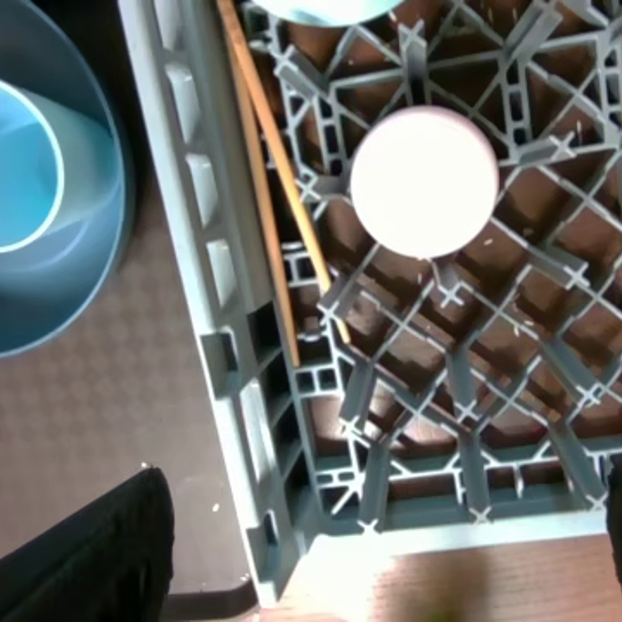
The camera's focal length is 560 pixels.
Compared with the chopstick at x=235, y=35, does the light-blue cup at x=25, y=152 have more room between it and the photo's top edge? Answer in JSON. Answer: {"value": "yes"}
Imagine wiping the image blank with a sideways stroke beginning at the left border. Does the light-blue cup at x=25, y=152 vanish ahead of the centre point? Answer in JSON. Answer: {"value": "yes"}
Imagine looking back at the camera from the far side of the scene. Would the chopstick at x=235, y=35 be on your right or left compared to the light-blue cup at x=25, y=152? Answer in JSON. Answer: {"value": "left"}
